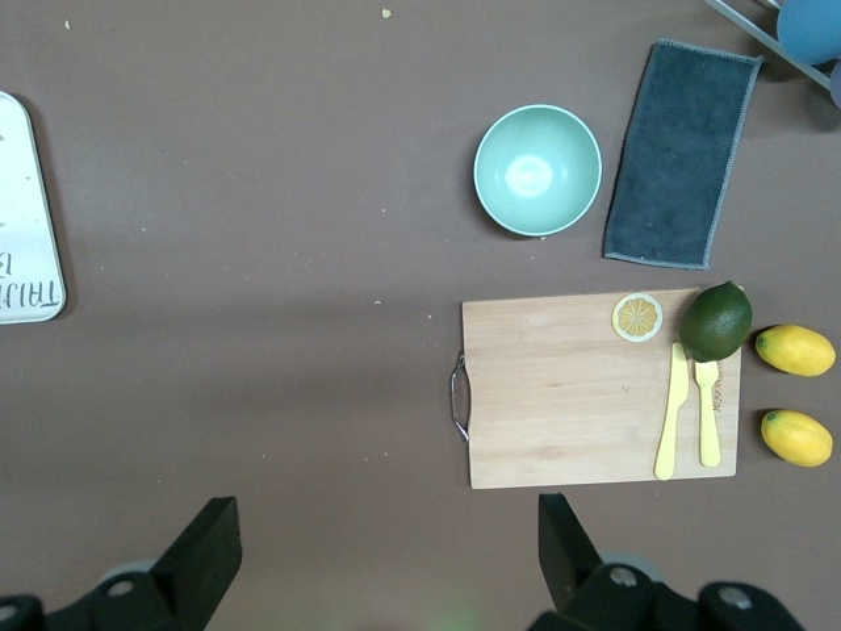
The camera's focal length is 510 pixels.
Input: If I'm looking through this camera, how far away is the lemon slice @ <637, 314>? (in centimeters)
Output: approx. 59.5cm
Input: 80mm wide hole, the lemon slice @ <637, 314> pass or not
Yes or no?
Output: yes
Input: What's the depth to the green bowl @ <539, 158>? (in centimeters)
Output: approx. 57.1cm
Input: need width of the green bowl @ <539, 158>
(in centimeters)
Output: approx. 13.5cm
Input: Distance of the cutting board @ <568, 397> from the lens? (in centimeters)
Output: approx. 61.6cm
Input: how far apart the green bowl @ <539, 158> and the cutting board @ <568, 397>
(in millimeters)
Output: approx. 283mm
